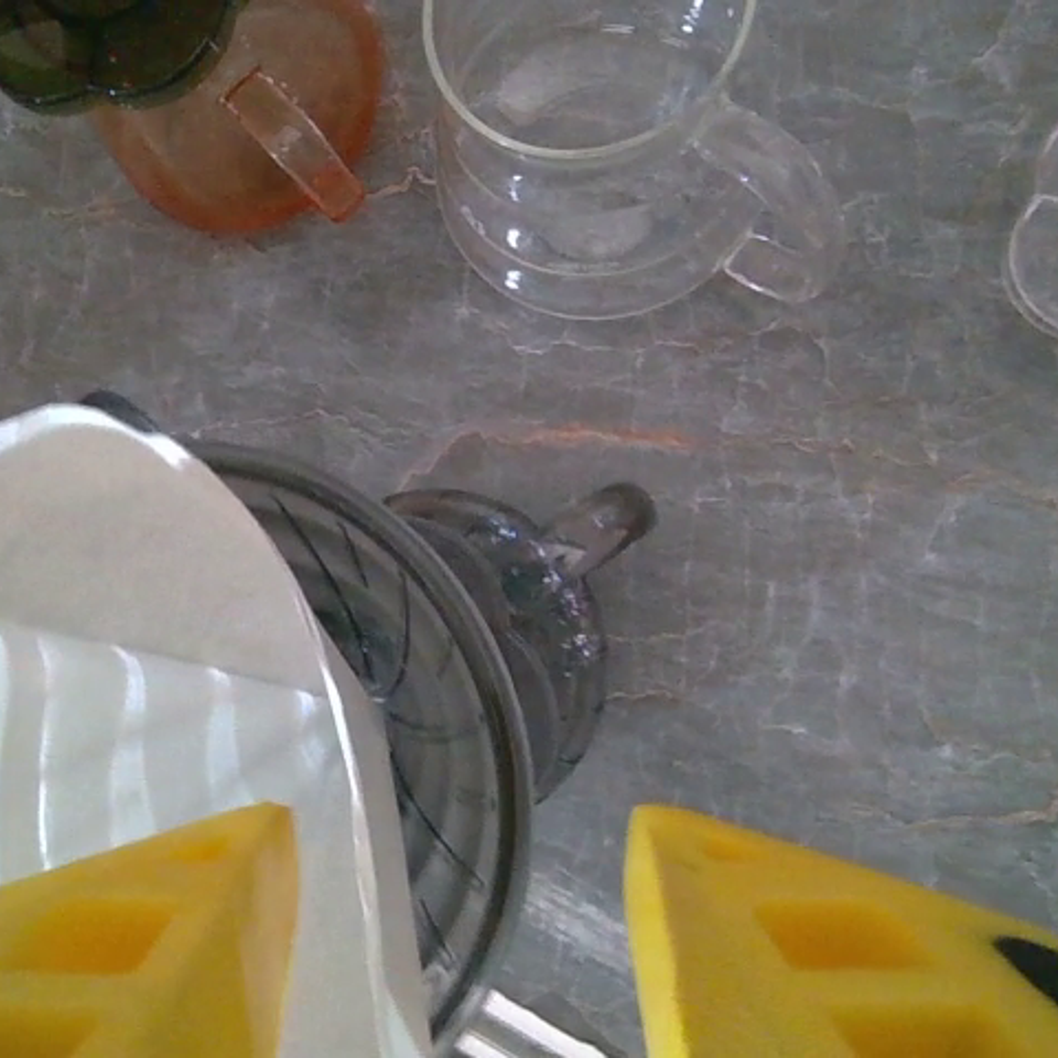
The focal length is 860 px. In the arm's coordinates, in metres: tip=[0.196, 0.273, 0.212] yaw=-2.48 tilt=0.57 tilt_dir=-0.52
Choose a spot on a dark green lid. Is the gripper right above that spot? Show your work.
Dark green lid: pixel (62, 56)
Spot straight below the gripper: (511, 786)
Gap right in the image ≈ -0.134 m
Gap up in the image ≈ 0.170 m
Image right, in the arm's axes = (cos(yaw), sin(yaw)) = (cos(-2.48), sin(-2.48)) = (-0.789, -0.614)
Image up, in the arm's axes = (-sin(yaw), cos(yaw)) = (0.614, -0.789)
Move = gap right · image right + gap up · image up = -0.134 · (-0.789, -0.614) + 0.170 · (0.614, -0.789) = (0.210, -0.052) m
Target = tip + move = (0.196, 0.273) + (0.210, -0.052) = (0.406, 0.221) m
Length of the move = √(0.210² + (-0.052)²) = 0.216 m
Lined up (within 0.02 m)? 0.216 ≥ 0.02, so no
